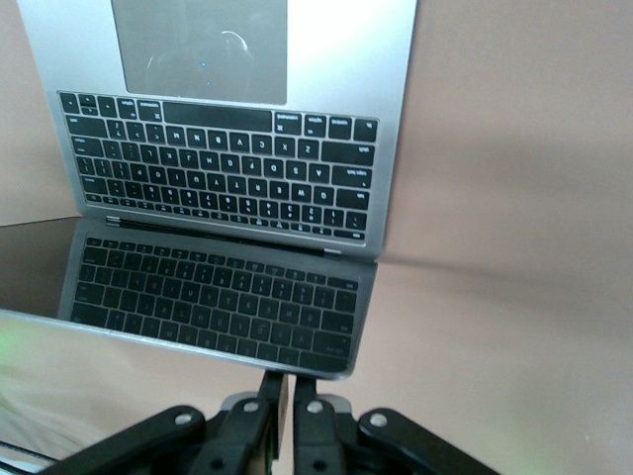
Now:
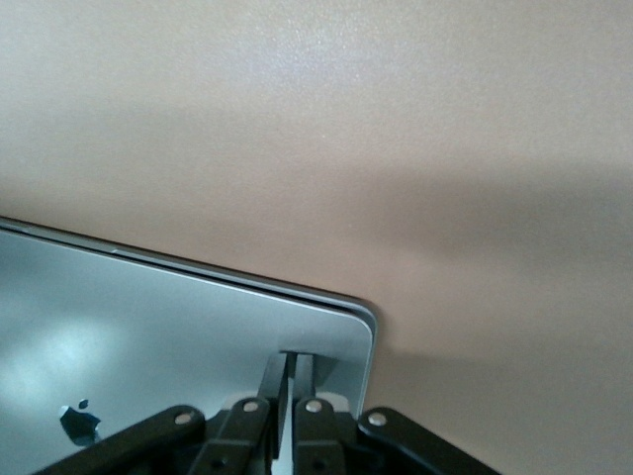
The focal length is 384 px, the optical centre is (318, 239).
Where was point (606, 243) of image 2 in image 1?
out of view
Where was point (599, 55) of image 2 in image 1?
out of view
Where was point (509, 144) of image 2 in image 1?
out of view
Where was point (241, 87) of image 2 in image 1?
out of view
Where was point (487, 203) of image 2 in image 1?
out of view
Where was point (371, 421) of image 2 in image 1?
on the gripper
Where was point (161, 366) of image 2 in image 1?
[265, 62]
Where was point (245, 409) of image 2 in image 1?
on the gripper
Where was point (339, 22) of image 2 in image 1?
out of view
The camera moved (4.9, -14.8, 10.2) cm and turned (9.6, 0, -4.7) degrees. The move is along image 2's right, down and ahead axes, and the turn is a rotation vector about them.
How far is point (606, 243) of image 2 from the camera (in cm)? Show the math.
In image 1: out of view, so can't triangulate
Depth ≈ 13.4 cm
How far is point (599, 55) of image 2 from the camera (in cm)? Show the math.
In image 1: out of view, so can't triangulate
Depth ≈ 12.0 cm
